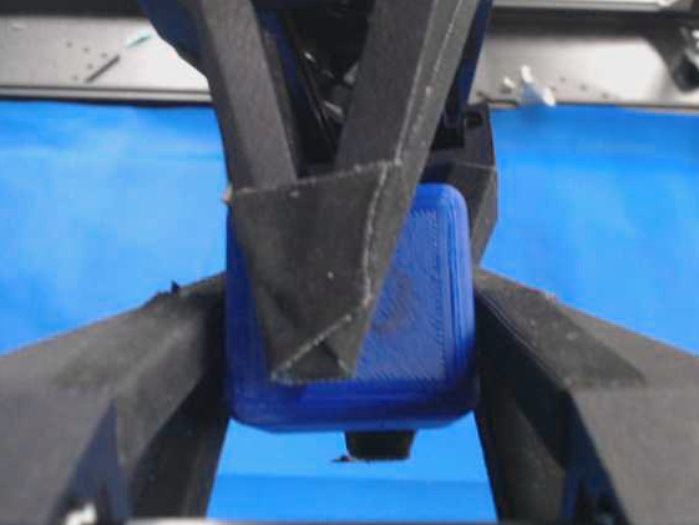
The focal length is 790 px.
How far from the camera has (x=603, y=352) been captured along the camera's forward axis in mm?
104

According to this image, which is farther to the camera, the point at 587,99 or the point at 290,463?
the point at 587,99

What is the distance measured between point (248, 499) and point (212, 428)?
1.013ft

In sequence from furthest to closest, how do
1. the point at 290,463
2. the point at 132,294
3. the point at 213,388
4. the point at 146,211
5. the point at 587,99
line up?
the point at 587,99 → the point at 146,211 → the point at 132,294 → the point at 290,463 → the point at 213,388

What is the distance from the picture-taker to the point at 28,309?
51.4 centimetres

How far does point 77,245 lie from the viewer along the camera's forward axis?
0.554 metres

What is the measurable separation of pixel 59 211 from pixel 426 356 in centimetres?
51.3

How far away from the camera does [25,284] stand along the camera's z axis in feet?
1.732

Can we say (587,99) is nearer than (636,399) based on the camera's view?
No

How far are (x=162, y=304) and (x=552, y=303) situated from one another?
0.064m

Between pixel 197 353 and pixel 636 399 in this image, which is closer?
pixel 636 399

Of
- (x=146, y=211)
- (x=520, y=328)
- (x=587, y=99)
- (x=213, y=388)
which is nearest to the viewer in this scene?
(x=520, y=328)

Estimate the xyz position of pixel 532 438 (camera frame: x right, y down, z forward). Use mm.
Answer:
(30, 29, 130)

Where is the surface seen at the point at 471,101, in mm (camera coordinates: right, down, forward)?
(100, -132, 648)

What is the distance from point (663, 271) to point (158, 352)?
19.85 inches

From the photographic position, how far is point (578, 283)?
21.25 inches

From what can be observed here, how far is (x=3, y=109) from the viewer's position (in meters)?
0.637

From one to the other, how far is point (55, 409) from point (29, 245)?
0.500 metres

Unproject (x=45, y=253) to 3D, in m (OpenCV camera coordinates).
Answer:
(-0.211, -0.006, 0.547)

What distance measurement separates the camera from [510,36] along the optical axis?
2.452 ft

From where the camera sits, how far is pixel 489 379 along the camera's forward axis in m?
0.137

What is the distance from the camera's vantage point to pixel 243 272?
0.406ft

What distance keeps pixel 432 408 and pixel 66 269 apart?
0.469 meters
